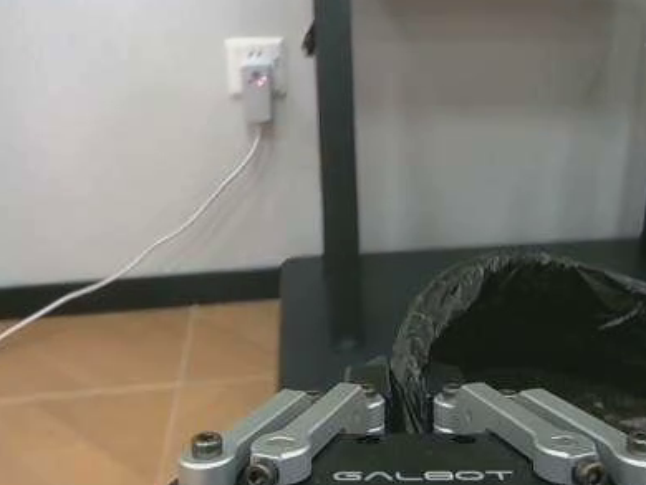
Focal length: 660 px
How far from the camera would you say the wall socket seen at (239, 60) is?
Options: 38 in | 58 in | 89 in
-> 38 in
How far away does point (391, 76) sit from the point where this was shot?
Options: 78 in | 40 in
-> 40 in
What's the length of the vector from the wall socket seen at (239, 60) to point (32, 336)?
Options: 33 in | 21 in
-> 21 in
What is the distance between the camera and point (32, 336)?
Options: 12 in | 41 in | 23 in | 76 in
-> 41 in
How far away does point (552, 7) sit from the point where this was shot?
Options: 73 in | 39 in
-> 39 in
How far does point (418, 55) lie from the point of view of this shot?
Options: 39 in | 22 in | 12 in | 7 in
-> 39 in
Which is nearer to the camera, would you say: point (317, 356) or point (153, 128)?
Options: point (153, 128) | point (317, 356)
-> point (317, 356)
